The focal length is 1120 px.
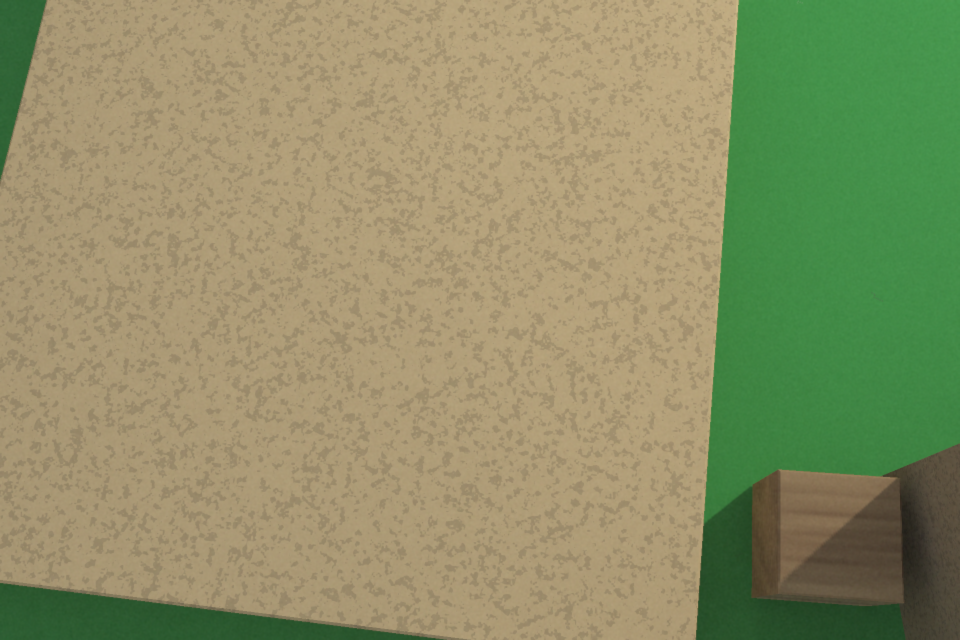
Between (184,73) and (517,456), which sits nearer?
(517,456)

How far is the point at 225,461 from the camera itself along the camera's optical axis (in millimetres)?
320

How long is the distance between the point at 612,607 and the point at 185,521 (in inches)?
4.81

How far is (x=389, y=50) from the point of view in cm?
35.5

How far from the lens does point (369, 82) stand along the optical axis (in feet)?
1.16

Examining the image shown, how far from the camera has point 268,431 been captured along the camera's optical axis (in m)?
0.32

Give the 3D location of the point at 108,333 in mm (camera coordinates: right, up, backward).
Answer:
(-110, -4, -331)

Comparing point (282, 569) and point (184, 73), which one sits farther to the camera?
point (184, 73)

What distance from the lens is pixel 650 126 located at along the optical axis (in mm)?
347

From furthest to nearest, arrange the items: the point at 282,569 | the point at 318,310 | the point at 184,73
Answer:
1. the point at 184,73
2. the point at 318,310
3. the point at 282,569

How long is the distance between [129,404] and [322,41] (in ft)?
0.42

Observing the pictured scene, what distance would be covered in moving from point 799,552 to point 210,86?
0.23 metres

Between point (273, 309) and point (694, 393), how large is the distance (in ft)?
0.41

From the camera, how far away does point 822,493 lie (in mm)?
323

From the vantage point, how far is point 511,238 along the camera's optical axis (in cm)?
33.7

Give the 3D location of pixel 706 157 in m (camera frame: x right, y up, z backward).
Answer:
(0.070, 0.050, -0.343)

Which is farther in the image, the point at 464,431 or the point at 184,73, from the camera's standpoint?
the point at 184,73

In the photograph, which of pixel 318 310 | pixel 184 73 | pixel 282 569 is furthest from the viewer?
pixel 184 73

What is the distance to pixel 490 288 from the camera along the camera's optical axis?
0.33m

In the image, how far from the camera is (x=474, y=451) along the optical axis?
0.32 meters

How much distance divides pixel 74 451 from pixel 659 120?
20.1cm

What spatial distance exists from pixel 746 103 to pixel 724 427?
117mm

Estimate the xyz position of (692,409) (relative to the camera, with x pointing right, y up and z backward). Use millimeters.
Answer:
(61, -26, -322)
